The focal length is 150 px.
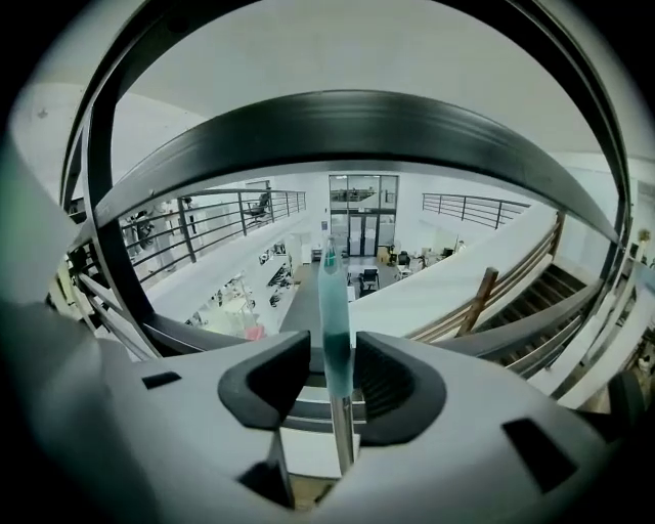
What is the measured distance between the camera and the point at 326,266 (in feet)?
0.33

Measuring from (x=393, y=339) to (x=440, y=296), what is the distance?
2.32 meters

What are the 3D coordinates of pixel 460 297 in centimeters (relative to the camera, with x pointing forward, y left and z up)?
(179.7, -182.1, -57.7)

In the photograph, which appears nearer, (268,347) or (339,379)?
(268,347)

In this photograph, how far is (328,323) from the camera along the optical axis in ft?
0.32

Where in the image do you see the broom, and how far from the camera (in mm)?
[335, 308], 99 mm

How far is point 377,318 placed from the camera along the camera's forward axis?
6.229ft

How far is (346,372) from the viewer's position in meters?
0.10

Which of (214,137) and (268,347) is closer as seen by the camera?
(214,137)

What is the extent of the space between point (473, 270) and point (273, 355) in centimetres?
263.2

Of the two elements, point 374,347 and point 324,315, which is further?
point 324,315

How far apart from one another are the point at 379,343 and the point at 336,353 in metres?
0.04

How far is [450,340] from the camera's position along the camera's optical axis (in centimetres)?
14.2

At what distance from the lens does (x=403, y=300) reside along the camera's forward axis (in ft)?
6.17

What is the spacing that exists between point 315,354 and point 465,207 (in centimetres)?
556.4

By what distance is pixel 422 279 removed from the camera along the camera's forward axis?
184.4cm

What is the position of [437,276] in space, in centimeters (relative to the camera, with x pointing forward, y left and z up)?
(181.9, -140.2, -26.6)

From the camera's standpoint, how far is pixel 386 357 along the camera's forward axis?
0.07 meters
